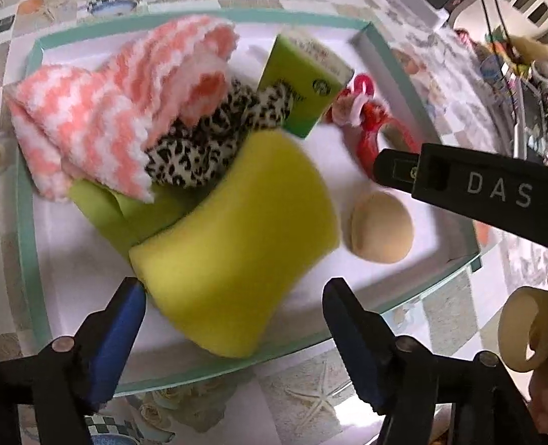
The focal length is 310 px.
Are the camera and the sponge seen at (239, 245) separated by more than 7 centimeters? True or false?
True.

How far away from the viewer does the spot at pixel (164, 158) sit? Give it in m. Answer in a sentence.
The spot at pixel (164, 158) has a depth from the camera of 0.150 meters.

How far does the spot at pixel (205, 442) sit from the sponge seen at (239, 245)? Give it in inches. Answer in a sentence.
The estimated distance from the spot at pixel (205, 442) to the sponge seen at (239, 245) is 4.9 inches.

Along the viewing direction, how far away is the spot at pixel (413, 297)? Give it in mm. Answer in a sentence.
From the lens, the spot at pixel (413, 297) is about 178 millimeters away.

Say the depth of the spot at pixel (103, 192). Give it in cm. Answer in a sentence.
In this image, the depth of the spot at pixel (103, 192) is roughly 16.0 centimeters.

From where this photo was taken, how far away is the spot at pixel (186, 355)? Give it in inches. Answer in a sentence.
From where the picture was taken, the spot at pixel (186, 355) is about 6.2 inches away.

